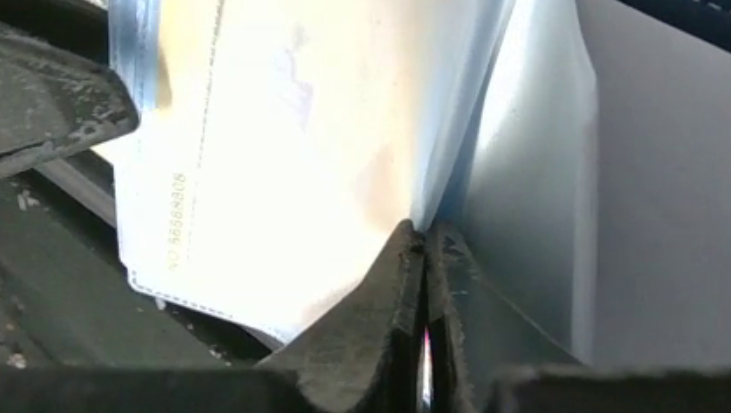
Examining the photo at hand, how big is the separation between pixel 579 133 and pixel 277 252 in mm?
72

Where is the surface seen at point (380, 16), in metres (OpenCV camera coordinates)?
(0.003, -0.033, 0.128)

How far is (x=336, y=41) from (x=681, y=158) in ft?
0.203

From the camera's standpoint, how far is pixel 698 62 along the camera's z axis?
105mm

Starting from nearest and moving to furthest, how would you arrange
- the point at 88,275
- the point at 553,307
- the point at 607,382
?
the point at 607,382 < the point at 553,307 < the point at 88,275

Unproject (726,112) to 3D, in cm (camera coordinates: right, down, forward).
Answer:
(5.2, -1.3, 10.5)

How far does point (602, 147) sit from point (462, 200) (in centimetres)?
2.7

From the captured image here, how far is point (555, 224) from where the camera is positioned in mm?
123

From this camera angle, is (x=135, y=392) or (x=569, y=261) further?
(x=569, y=261)

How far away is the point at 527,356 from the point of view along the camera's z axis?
0.081 metres

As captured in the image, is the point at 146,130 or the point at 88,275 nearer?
the point at 146,130

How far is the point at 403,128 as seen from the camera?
135 millimetres

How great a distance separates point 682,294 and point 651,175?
20 millimetres

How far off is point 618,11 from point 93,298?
20.9cm

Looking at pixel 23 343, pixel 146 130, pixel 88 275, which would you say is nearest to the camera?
pixel 146 130

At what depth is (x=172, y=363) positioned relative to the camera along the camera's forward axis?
241 millimetres

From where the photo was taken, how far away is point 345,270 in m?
0.157

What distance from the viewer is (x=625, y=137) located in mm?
117

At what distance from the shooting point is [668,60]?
10.8 cm

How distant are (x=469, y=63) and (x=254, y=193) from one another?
55 mm

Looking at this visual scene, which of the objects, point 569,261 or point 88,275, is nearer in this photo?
point 569,261

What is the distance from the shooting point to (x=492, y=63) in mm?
122

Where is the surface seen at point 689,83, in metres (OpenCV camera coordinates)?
(0.048, -0.018, 0.107)
